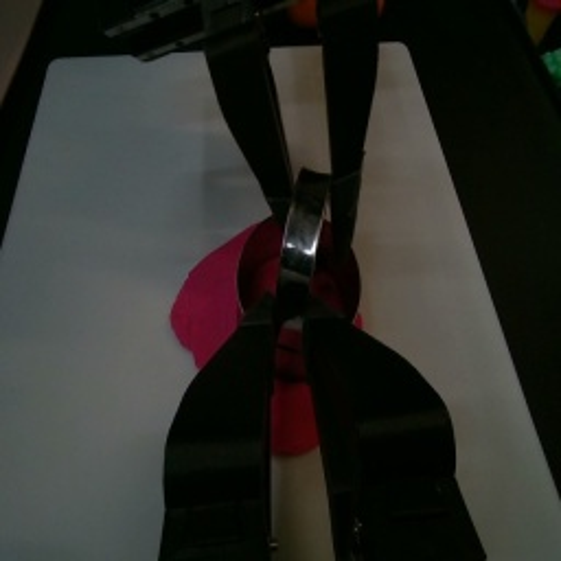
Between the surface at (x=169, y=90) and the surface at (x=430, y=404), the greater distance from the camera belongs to the surface at (x=169, y=90).
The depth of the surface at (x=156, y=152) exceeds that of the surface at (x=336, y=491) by 11.7 centimetres.
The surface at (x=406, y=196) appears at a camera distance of 21.2 centimetres.
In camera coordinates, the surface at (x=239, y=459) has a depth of 7.1 centimetres.
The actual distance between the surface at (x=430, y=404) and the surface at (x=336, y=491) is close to 4.1 centimetres.
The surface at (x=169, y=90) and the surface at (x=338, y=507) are 22.4 centimetres apart.
